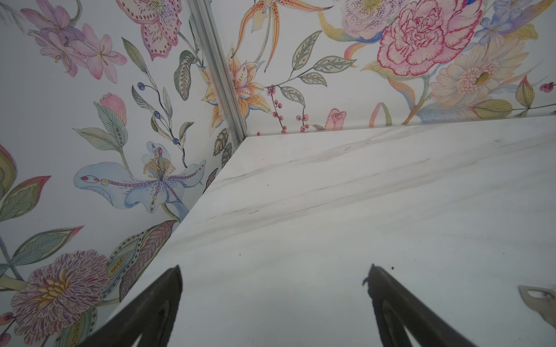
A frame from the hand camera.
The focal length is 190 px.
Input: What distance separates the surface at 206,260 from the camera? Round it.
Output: 26cm
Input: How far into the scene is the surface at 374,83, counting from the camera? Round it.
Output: 44cm
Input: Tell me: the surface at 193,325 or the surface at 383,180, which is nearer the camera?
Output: the surface at 193,325
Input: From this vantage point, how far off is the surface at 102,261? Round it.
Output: 27cm
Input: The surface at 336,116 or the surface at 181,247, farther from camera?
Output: the surface at 336,116
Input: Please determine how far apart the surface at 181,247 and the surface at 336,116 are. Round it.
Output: 43cm
